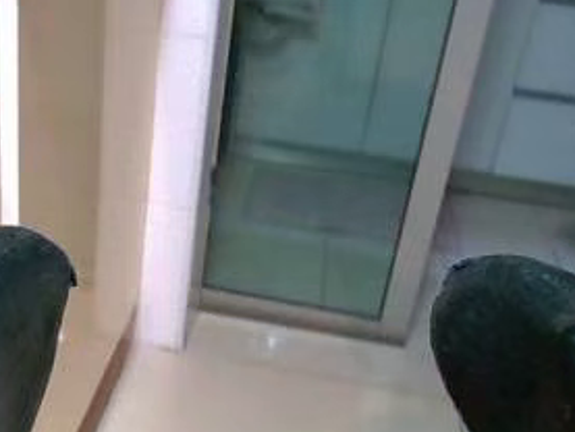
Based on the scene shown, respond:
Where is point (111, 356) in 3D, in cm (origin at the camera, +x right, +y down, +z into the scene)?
(-24.4, 19.3, 113.9)

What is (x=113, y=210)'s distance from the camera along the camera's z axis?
3.314ft

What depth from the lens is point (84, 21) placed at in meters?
0.782

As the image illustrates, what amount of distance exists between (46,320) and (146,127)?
3.422ft

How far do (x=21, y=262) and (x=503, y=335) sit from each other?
51mm

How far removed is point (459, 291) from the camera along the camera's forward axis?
0.327 ft

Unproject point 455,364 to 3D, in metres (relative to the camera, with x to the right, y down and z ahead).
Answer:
(0.019, 0.017, 0.102)

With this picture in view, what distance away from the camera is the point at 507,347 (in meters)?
0.089

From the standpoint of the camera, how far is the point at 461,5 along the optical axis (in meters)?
1.216

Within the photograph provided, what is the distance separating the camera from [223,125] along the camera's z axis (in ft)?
4.463

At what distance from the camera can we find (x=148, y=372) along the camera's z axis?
1.301m

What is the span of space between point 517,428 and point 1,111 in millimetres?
621

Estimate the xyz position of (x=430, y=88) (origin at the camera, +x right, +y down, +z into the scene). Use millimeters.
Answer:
(212, -194, 1299)

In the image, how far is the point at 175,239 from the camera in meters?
1.256

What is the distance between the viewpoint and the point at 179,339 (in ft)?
4.378
